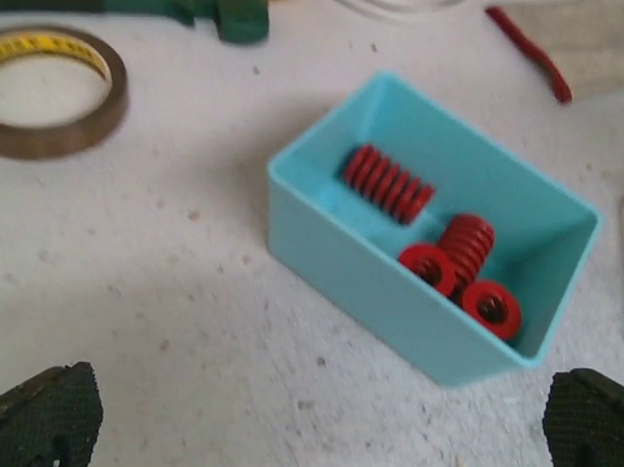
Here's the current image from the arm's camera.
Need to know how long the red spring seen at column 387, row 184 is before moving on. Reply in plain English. 2.0 in.
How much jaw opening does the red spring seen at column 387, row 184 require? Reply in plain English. Probably around 1.0 in.
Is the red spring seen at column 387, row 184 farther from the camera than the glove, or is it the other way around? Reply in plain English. The glove is further.
